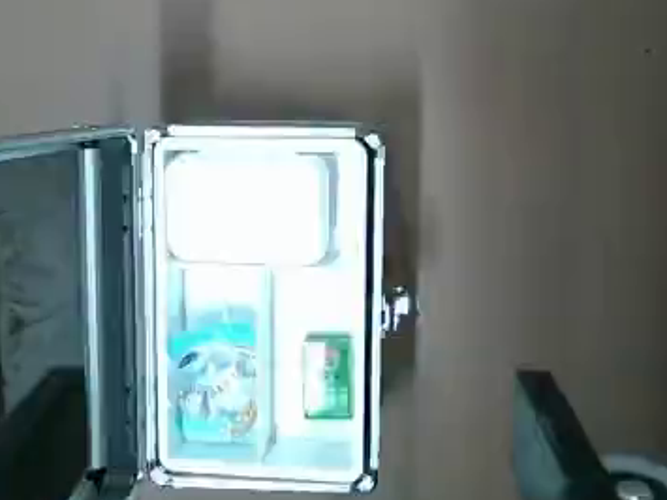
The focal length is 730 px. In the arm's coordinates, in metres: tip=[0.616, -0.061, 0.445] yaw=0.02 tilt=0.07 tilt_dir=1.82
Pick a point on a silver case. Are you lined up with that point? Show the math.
Silver case: at (237, 305)
Where the gripper would land: (348, 191)
Error right in the image ≈ -0.081 m
Error up in the image ≈ -0.084 m
Image right, in the arm's axes = (cos(yaw), sin(yaw)) = (cos(0.02), sin(0.02)) = (1.000, 0.020)
Image up, in the arm's axes = (-sin(yaw), cos(yaw)) = (-0.020, 1.000)
Move = error right * image right + error up * image up = -0.081 * (1.000, 0.020) + (-0.084) * (-0.020, 1.000) = (-0.079, -0.086) m
Target = tip + move = (0.616, -0.061) + (-0.079, -0.086) = (0.537, -0.147) m
Distance to move = sqrt((-0.079)^2 + (-0.086)^2) = 0.117 m
Lined up (within 0.02 m)? 0.117 >= 0.02, so no
